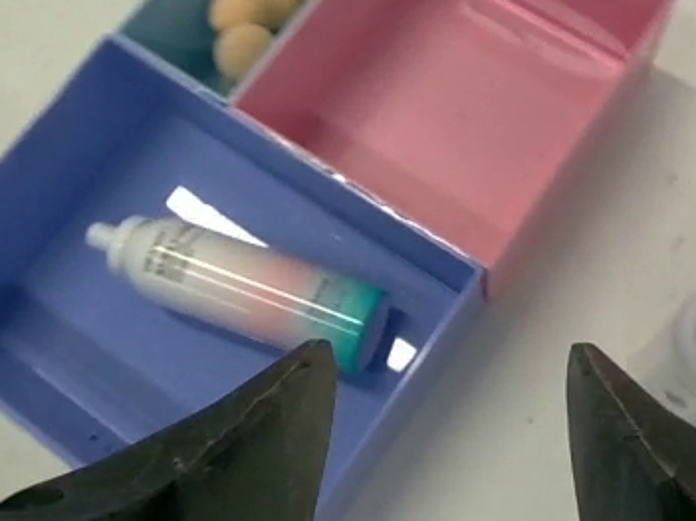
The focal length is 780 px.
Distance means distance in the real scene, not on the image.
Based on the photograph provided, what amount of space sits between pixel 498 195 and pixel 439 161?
38 mm

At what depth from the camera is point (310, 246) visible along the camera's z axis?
42.6 cm

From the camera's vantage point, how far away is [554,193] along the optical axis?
373mm

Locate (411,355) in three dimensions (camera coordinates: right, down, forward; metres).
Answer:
(0.033, 0.048, 0.399)

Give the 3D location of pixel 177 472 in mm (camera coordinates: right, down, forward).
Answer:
(-18, 23, 88)

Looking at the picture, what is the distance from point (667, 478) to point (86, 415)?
380 millimetres

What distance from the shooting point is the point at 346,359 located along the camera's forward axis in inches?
14.40

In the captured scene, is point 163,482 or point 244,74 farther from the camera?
point 244,74

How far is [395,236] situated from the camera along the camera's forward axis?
38.2 centimetres

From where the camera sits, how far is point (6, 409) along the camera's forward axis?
14.02 inches

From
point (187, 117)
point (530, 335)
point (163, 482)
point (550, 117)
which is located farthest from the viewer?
point (187, 117)

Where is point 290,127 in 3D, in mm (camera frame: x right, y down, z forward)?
(-30, -72, 431)

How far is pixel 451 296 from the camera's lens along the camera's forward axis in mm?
402

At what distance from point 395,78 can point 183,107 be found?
4.60 inches

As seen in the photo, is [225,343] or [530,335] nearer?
[530,335]

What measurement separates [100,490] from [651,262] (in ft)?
1.175

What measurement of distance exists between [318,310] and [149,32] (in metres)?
0.172

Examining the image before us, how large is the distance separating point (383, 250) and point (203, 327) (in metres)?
0.103

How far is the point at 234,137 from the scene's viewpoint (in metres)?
0.423

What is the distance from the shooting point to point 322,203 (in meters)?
0.426

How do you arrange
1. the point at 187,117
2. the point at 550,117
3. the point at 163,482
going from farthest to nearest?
the point at 187,117 > the point at 550,117 > the point at 163,482

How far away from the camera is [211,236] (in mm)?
396

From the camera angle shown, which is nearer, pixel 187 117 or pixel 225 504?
pixel 225 504
